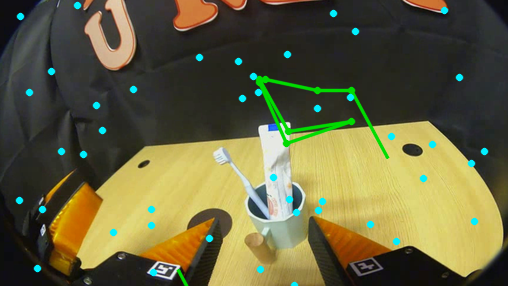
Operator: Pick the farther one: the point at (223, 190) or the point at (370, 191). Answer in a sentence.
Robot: Of the point at (223, 190) and the point at (370, 191), the more distant from the viewpoint is the point at (223, 190).
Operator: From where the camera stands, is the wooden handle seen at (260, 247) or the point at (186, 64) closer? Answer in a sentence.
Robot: Of the wooden handle seen at (260, 247) and the point at (186, 64), nearest the camera position is the wooden handle seen at (260, 247).
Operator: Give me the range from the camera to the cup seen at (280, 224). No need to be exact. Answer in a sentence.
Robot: The photo places the cup seen at (280, 224) at a depth of 0.19 meters.
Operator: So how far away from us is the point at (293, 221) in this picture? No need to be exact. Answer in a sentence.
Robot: In this image, the depth of the point at (293, 221) is roughly 0.20 meters.
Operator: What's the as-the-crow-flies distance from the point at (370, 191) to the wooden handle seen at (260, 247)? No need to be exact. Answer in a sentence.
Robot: The real-world distance between the point at (370, 191) and the wooden handle seen at (260, 247) is approximately 0.23 meters.
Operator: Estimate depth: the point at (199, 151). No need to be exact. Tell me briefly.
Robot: The depth of the point at (199, 151) is 0.56 meters.
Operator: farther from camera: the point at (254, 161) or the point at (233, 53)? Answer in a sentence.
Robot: Of the point at (254, 161) and the point at (233, 53), the more remote from the camera is the point at (254, 161).
